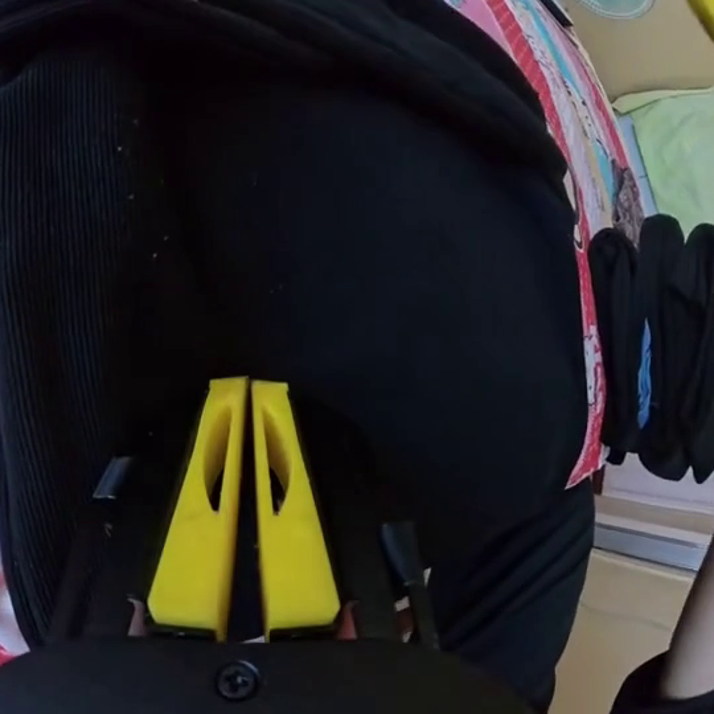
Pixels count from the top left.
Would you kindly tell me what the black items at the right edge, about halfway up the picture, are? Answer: They look like rolled or folded pieces of black cloth.
Estimate the distance between the camera and the surface at (296,237). Roughly is fine. Answer: about 172 mm
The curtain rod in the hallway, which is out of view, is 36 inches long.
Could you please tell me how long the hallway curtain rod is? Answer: The hallway curtain rod is 36 inches long.
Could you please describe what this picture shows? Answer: A yellow-jawed gripper is held over a large piece of black fabric spread on a colourful patterned surface, with more dark folded fabric off to the right.
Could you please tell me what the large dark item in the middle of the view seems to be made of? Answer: It seems to be made of soft fabric.
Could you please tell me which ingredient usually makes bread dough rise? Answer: Yeast
